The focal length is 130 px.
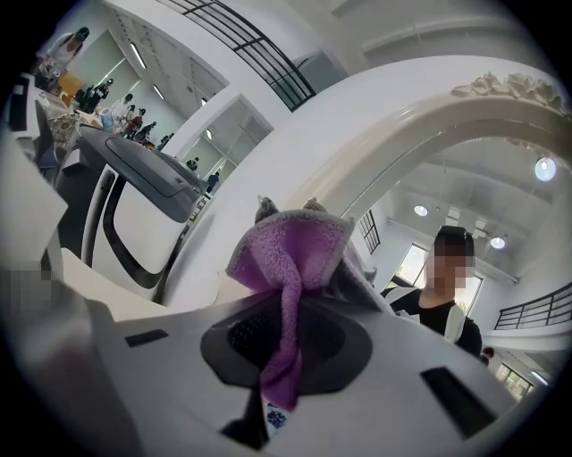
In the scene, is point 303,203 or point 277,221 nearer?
point 277,221

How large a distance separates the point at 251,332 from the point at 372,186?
164 mm

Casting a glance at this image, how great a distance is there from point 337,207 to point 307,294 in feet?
0.271

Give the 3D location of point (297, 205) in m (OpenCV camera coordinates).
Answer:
(0.008, -0.022, 0.137)

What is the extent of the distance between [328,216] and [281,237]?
35 millimetres

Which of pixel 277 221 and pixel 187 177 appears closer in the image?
pixel 277 221

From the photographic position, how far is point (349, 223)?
8.3cm

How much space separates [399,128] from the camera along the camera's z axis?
4.05 inches

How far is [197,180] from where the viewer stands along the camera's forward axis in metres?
1.065

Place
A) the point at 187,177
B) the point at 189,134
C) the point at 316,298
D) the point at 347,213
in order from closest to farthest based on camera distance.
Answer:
the point at 316,298 → the point at 347,213 → the point at 187,177 → the point at 189,134

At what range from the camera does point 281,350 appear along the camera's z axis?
0.286 ft

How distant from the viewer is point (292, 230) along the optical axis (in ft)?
0.305

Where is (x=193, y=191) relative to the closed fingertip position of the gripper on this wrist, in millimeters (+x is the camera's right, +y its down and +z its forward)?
(-465, -229, 465)

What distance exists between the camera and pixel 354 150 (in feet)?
0.428

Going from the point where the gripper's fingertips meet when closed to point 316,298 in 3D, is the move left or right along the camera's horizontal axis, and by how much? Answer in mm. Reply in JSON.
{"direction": "right", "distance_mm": 26}

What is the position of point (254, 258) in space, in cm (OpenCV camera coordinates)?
(-2.5, 2.2, 9.4)

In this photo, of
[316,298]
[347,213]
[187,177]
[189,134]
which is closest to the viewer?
[316,298]

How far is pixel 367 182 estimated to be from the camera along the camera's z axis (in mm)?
125

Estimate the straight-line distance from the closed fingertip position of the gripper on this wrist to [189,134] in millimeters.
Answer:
2124

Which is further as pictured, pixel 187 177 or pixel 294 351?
pixel 187 177

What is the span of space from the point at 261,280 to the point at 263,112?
228.6 cm

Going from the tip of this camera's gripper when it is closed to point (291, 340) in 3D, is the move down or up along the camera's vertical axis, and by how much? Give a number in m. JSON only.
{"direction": "down", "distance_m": 0.039}

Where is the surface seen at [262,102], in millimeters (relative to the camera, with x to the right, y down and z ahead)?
(-395, -1810, 1519)

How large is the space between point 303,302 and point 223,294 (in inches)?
4.23

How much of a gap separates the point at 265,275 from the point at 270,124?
225.7 cm

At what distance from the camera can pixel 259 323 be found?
69mm

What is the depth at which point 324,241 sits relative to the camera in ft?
0.289
